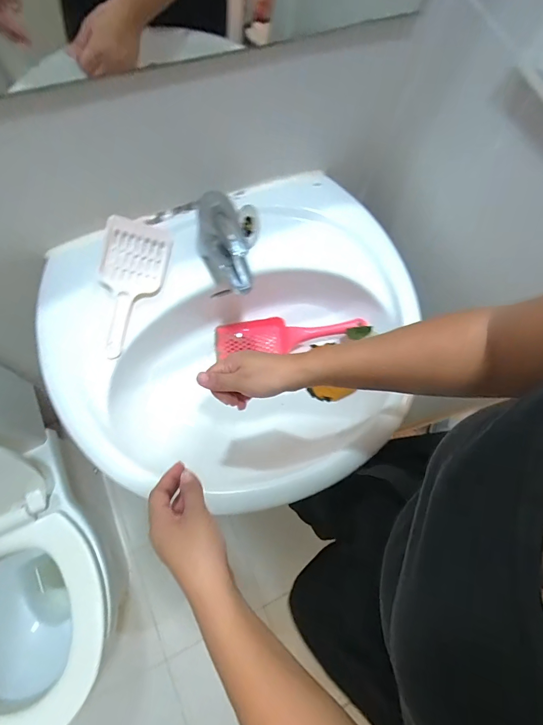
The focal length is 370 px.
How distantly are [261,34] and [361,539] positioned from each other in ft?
6.293

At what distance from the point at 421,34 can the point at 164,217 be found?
0.412 meters

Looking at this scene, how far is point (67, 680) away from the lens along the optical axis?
27.33 inches

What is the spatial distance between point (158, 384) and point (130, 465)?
6.41 inches

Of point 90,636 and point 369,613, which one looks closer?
point 90,636

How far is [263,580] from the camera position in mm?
1171

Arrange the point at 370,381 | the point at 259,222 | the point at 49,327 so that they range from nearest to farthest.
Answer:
1. the point at 370,381
2. the point at 49,327
3. the point at 259,222

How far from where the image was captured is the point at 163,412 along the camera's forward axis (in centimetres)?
59.4

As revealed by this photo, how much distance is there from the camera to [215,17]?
738 millimetres

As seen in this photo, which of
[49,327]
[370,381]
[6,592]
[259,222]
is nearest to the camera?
[370,381]

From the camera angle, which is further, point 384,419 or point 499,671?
point 384,419

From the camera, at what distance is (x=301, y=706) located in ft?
0.851

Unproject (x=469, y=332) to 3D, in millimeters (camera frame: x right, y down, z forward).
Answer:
(183, -28, 341)

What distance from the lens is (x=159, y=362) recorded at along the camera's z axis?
0.611 meters

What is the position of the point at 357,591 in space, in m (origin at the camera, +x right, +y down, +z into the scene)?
(0.219, 0.581, 0.939)

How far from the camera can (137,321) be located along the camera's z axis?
21.80 inches

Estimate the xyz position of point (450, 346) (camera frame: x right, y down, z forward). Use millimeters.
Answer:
(170, -16, 351)

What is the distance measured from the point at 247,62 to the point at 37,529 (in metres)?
0.865

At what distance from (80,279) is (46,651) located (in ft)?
2.844

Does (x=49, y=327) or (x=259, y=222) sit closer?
(x=49, y=327)

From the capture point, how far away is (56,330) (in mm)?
520

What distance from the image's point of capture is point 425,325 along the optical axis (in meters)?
0.376

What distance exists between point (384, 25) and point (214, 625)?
647 mm
